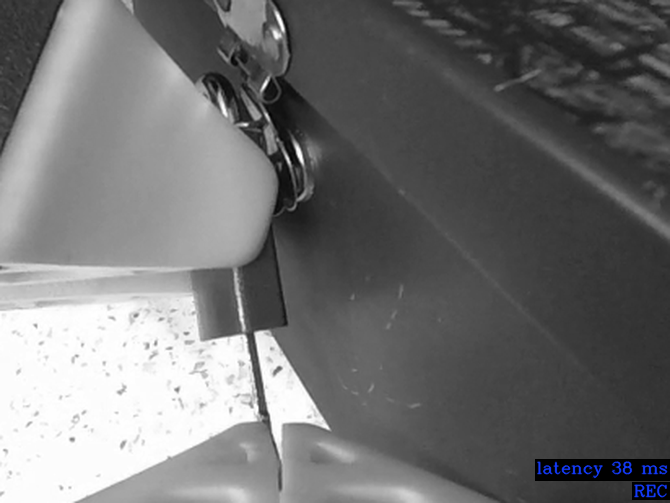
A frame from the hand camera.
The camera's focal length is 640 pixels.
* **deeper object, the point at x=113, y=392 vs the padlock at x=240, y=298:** the point at x=113, y=392
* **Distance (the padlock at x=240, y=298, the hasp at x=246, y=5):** 4.2 centimetres
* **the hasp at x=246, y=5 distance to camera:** 8.8 centimetres
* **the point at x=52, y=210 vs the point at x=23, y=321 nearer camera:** the point at x=52, y=210
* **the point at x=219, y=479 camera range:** 7.4 centimetres
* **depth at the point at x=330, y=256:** 9.7 centimetres
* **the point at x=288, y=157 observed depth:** 9.4 centimetres
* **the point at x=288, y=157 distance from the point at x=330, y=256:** 1.6 centimetres
